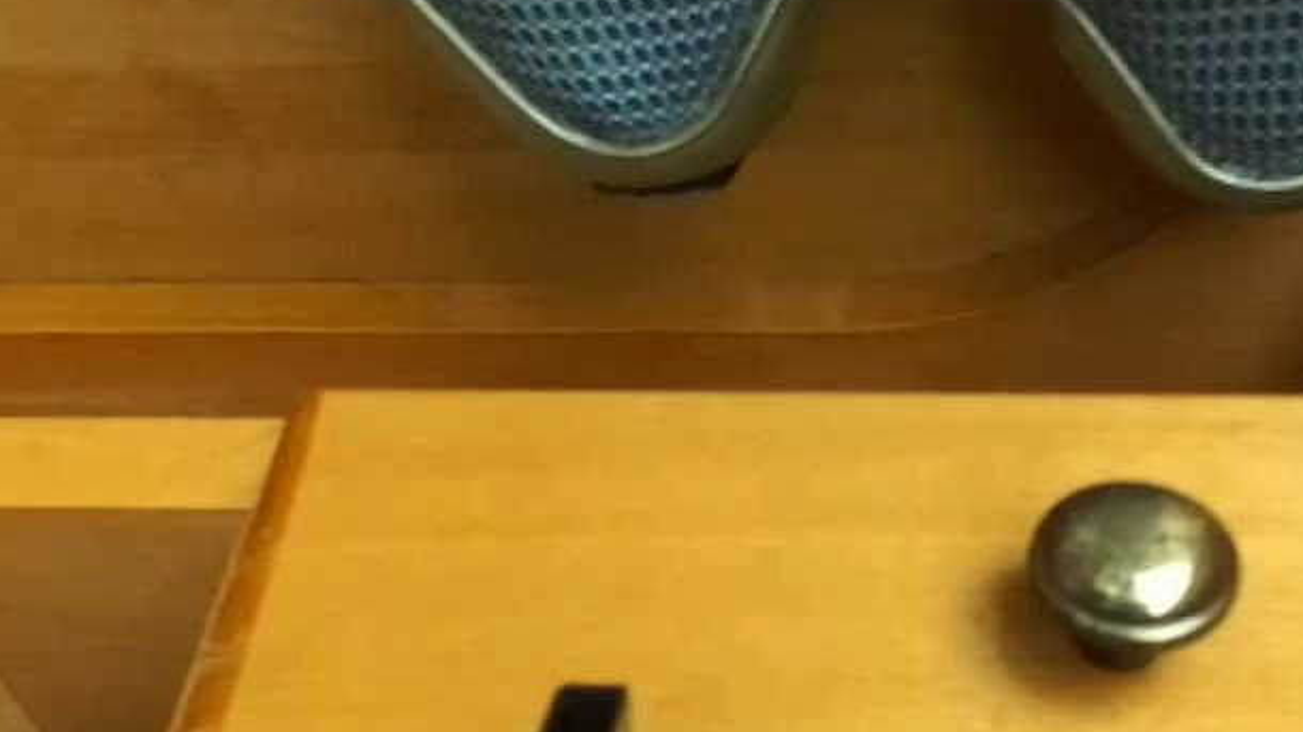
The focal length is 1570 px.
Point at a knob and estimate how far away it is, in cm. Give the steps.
Pixel: (1128, 547)
Edge pixels: (1049, 610), (1220, 522)
Apparent size = sqrt((1220 - 1049)^2 + (610 - 522)^2) = 192 px
Physical size ≈ 2.0 cm
Distance = focal length * physical size / apparent size = 1570 * 2.0 / 192 = 16.4 cm
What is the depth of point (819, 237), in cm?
38.5
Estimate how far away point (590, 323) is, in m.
0.407
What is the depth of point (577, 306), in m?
0.407
